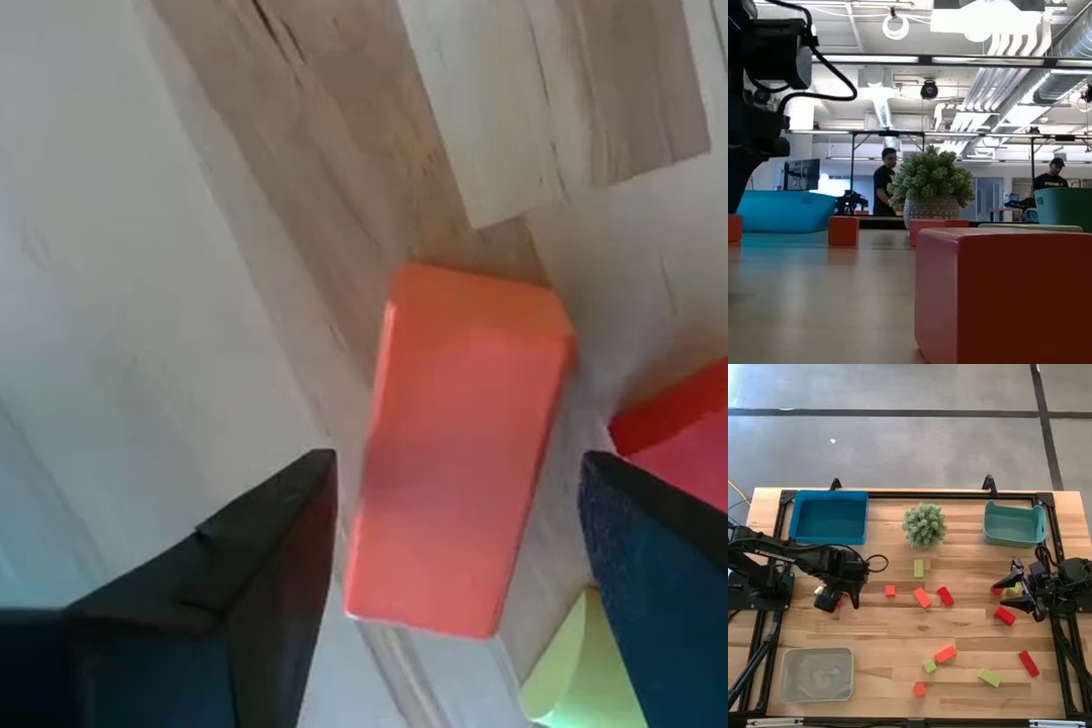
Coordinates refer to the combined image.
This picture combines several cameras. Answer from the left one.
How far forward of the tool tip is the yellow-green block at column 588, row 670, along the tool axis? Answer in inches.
0.6 inches

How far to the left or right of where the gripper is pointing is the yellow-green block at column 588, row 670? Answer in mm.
right by 28 millimetres

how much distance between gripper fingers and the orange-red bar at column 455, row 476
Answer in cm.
0.5 centimetres

